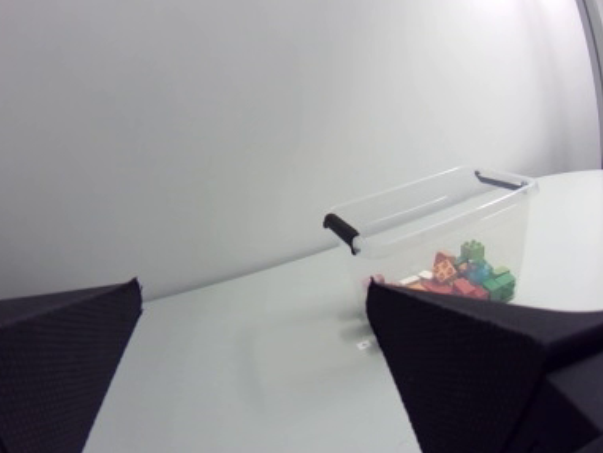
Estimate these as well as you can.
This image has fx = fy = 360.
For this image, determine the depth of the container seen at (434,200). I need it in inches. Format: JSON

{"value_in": 22.4}

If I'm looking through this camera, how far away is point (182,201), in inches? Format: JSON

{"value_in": 30.0}

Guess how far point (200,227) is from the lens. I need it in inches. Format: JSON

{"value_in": 31.0}

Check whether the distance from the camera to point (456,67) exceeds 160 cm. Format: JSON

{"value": false}

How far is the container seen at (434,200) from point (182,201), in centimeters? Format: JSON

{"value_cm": 52.2}

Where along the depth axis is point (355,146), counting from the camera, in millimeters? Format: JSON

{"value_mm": 823}

